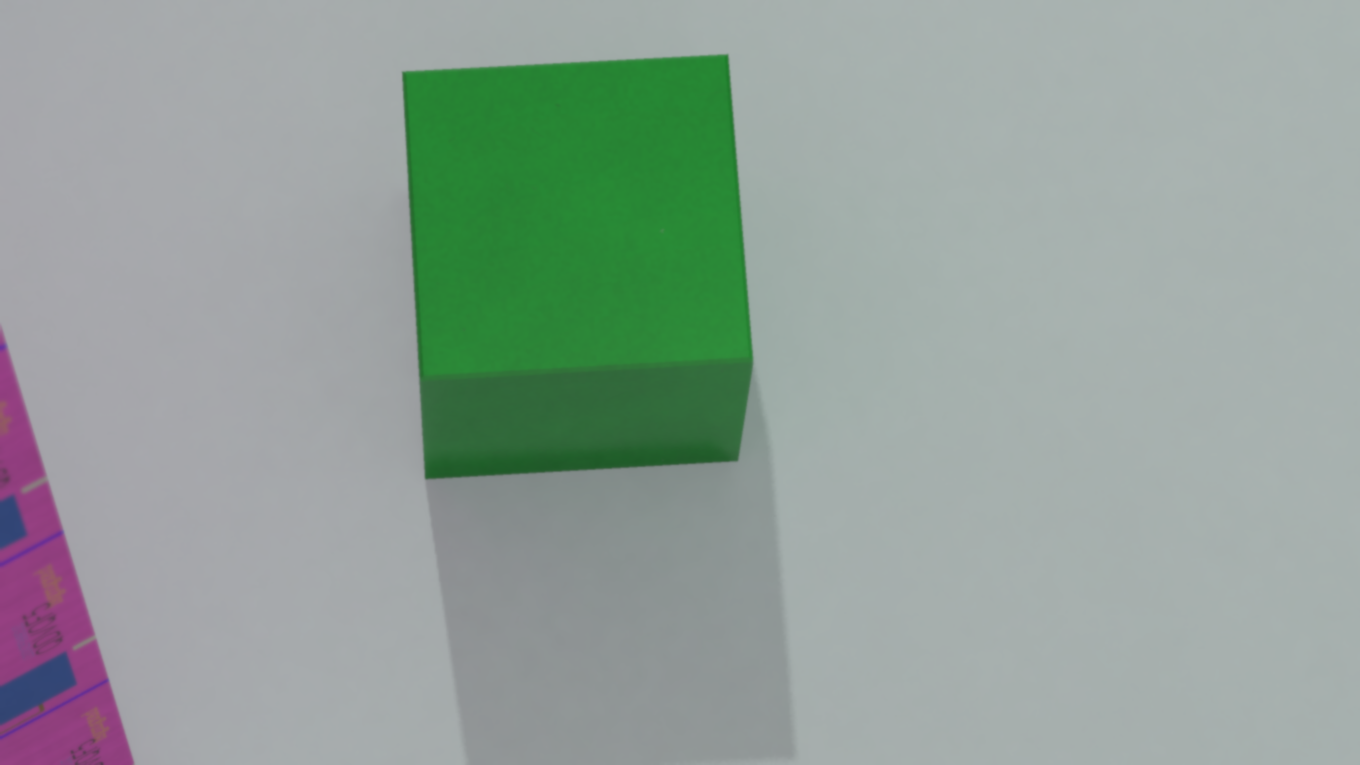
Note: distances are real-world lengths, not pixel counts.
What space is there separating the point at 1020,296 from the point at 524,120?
0.258ft

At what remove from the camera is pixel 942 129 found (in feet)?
2.080

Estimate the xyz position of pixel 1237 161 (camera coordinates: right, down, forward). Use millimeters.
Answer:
(75, -30, 634)

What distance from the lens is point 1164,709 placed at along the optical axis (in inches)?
23.98

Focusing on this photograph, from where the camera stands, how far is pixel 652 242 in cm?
58.3

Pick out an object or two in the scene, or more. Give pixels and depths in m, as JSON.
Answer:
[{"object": "block", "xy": [577, 265], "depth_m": 0.582}]

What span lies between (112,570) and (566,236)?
3.07 inches

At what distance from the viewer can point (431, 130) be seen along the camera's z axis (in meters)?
0.587

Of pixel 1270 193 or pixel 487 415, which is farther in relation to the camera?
pixel 1270 193

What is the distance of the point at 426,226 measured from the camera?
58.3 cm

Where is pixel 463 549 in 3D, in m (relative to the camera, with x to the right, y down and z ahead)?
(-0.028, 0.022, 0.613)

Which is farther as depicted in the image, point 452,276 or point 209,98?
point 209,98

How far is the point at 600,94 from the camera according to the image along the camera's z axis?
0.589 metres

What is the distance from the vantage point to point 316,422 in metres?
0.618

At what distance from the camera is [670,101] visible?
59.0 cm

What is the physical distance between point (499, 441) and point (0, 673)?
10.9cm

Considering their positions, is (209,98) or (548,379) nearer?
(548,379)
